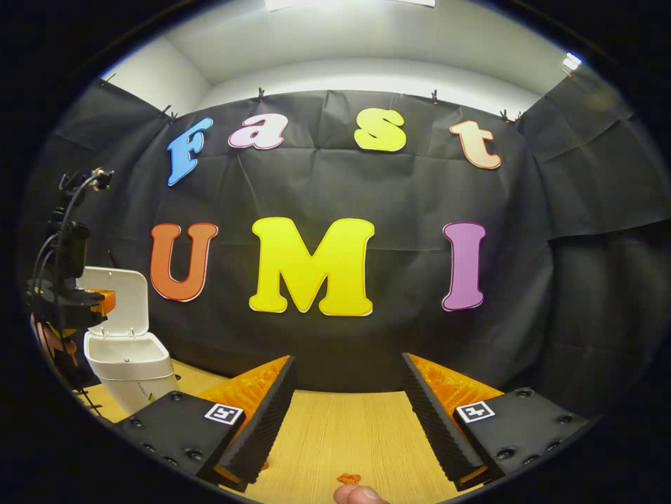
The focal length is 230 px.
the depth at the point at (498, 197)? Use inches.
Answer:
Close to 25.5 inches.
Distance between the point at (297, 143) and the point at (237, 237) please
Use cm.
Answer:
My estimate is 43.1 centimeters.
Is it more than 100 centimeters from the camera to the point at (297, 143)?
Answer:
No
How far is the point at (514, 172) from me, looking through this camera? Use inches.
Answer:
25.7 inches, roughly.
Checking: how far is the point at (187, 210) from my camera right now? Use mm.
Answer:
I'd say 661 millimeters.
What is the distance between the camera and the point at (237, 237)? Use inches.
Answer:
Around 25.8 inches.
